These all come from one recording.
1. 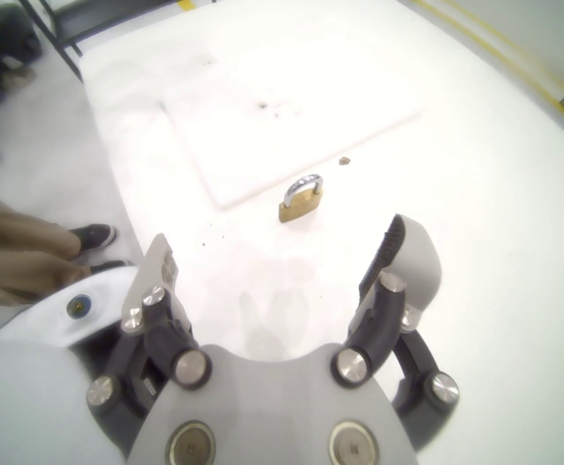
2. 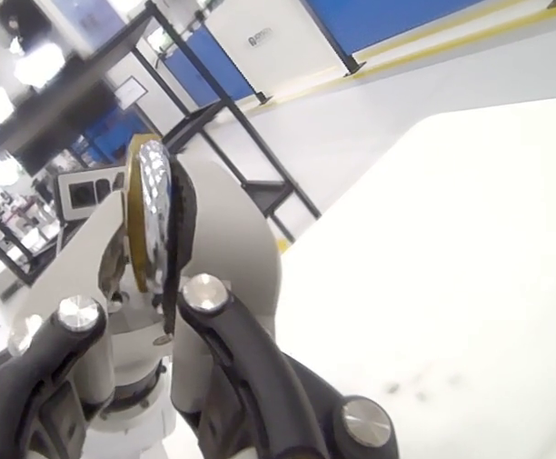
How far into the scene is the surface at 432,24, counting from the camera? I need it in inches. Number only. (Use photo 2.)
110.7
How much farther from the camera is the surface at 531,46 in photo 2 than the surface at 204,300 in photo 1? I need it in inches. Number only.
74.0
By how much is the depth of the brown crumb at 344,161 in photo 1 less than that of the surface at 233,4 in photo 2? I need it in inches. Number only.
140.9
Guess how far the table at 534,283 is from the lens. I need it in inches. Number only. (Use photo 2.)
15.7
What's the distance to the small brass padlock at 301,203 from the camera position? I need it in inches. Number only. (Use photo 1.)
8.2
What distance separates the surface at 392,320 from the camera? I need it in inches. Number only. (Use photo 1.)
2.5
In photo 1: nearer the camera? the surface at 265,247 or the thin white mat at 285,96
surface at 265,247
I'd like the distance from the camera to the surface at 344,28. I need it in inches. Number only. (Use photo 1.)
13.4
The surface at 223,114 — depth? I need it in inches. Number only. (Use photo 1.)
10.6
